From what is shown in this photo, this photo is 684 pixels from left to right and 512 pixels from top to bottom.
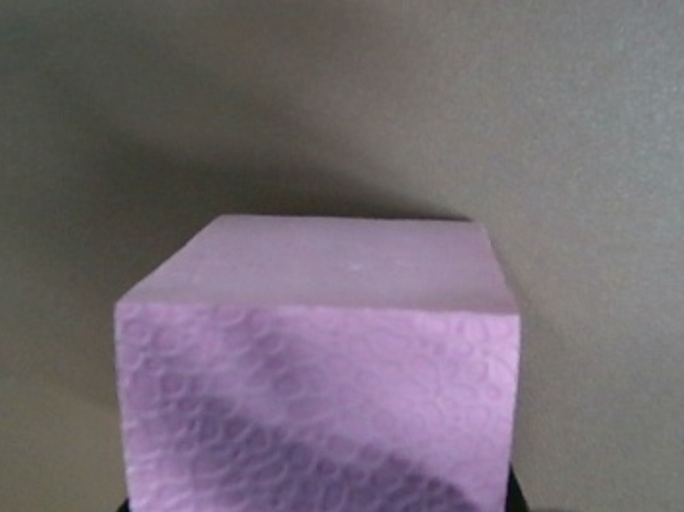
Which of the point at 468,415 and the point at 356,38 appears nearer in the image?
the point at 468,415

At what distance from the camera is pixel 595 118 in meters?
0.16

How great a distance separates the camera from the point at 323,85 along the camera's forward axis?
17.3 centimetres

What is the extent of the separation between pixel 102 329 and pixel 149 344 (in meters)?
0.08

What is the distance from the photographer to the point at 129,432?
12.2 centimetres

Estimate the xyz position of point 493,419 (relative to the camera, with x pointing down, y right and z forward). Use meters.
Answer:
(0.025, 0.023, 0.117)

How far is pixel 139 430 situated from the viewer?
0.12 meters

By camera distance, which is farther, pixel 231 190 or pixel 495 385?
pixel 231 190

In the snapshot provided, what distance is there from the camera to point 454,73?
167 mm

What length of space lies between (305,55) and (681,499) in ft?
0.45

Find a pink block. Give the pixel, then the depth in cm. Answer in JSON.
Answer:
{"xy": [323, 384], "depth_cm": 11.8}

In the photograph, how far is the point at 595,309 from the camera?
0.17 meters

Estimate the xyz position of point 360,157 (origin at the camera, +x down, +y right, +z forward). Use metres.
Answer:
(-0.023, 0.004, 0.175)

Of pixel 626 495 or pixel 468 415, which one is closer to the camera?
pixel 468 415

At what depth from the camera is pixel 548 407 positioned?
0.18 meters

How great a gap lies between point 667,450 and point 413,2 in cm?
12.0

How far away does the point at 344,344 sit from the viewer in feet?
0.38

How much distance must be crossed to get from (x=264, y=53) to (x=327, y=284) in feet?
0.23
